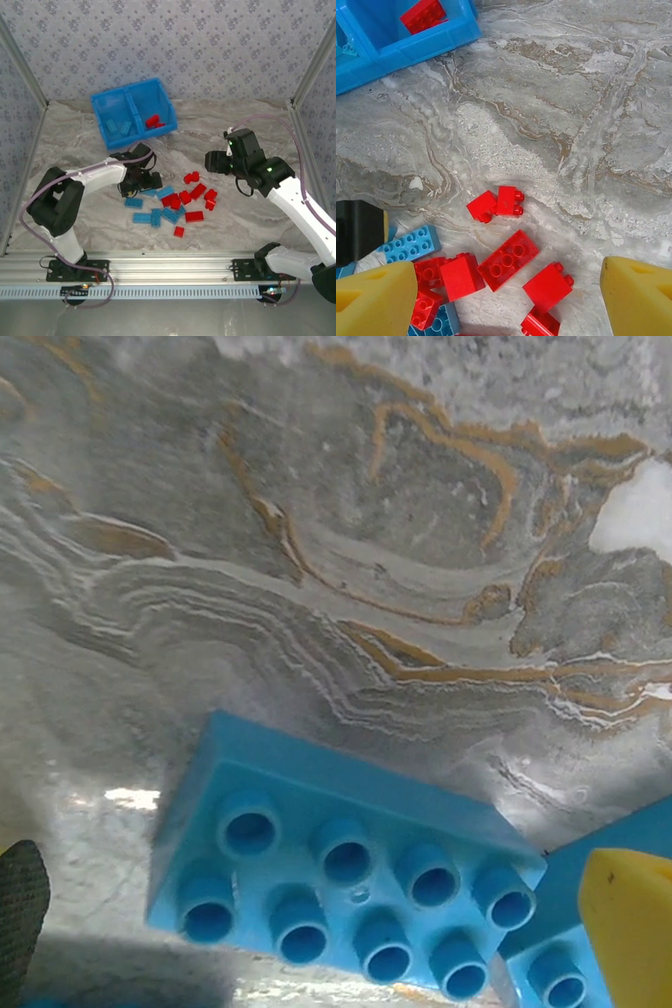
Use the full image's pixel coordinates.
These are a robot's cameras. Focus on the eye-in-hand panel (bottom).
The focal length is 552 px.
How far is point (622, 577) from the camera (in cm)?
10.4
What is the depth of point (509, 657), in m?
0.105
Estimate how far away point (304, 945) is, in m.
0.089
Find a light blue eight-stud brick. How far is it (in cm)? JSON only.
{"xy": [349, 868], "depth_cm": 8.6}
